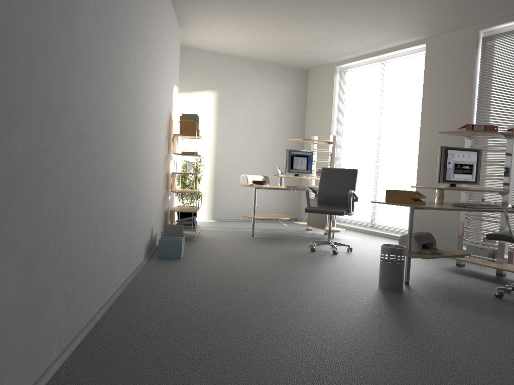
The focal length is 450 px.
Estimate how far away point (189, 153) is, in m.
6.148
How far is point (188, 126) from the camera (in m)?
5.934
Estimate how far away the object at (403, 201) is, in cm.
421.1
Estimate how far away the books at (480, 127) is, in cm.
463.4
